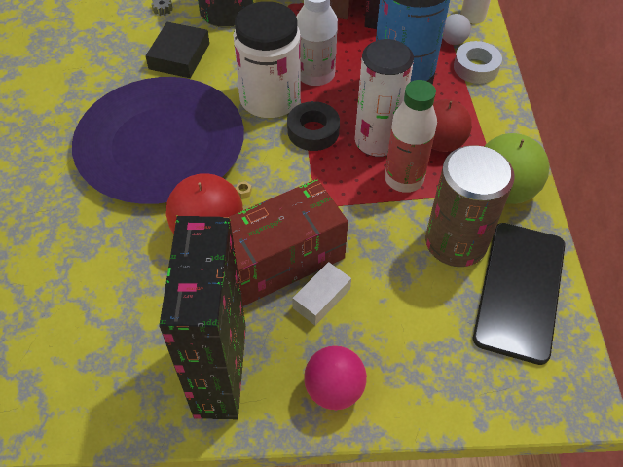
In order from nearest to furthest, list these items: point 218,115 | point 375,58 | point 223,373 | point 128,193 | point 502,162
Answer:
1. point 223,373
2. point 502,162
3. point 375,58
4. point 128,193
5. point 218,115

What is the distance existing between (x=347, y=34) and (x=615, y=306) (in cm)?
70.7

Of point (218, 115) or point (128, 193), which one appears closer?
point (128, 193)

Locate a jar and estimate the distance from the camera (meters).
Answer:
(268, 58), 0.762 meters

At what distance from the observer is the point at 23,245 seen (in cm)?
73.8

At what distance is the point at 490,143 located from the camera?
747mm

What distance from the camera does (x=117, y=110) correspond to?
32.97 inches

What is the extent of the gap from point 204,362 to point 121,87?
0.45m

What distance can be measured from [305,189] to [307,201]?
16mm

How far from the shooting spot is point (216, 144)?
81.0cm

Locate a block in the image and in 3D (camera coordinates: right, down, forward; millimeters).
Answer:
(321, 293), at (10, 59, 684)

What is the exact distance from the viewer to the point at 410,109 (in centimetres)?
69.3

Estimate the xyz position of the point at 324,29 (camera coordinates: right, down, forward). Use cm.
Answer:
(1.5, -23.7, 81.0)

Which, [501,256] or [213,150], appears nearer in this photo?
[501,256]

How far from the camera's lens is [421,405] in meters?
0.64

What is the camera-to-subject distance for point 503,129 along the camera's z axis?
839 mm

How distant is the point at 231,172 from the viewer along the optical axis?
0.80 m

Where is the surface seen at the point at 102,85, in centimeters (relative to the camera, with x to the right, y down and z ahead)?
(-26.2, -18.6, 87.6)

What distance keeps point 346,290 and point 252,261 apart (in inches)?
4.28
